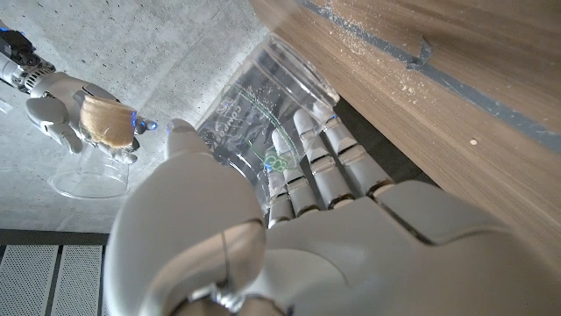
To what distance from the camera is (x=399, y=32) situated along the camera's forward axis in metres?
0.205

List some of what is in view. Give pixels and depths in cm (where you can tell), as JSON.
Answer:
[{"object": "sugar cup", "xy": [100, 132], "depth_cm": 26.5}, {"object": "empty cup", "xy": [254, 123]}]

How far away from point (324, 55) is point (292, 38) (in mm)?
193

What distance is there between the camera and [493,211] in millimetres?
278

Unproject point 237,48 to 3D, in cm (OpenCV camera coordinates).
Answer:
(-18.0, -48.7, 90.3)

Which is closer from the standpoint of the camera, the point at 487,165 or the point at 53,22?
the point at 487,165

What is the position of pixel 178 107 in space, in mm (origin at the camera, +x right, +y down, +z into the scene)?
(-485, -255, 969)

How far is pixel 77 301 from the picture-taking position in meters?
1.008

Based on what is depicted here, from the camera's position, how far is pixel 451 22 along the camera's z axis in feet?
0.498

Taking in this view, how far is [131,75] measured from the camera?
0.800 metres

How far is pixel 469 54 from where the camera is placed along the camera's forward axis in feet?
0.515

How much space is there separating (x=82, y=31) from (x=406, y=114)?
98.8cm

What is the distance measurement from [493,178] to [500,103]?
118 mm

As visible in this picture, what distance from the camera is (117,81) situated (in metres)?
0.790

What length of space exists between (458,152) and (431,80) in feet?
0.356

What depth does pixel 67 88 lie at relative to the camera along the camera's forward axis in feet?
1.043

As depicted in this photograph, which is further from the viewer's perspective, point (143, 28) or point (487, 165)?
point (143, 28)

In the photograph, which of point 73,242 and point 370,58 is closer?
point 370,58
